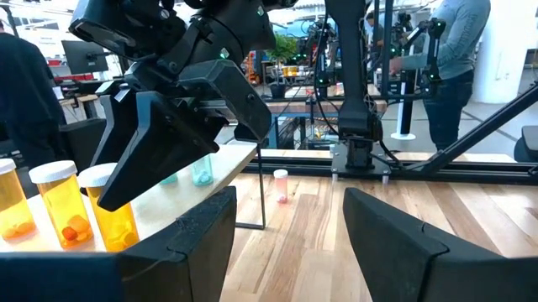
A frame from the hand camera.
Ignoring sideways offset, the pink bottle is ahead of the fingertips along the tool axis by 38.3 cm.
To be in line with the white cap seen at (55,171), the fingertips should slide 16.0 cm left.
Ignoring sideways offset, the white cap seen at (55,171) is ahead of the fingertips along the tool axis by 7.4 cm.
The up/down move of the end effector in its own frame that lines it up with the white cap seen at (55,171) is 2.0 cm down.
